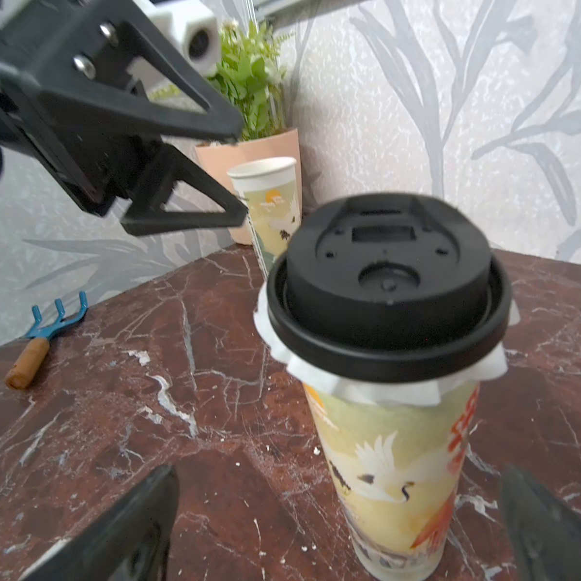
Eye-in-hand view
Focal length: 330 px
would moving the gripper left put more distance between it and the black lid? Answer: yes
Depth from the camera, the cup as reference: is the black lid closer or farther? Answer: closer
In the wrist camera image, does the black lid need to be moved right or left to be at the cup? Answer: left
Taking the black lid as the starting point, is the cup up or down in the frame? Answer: up
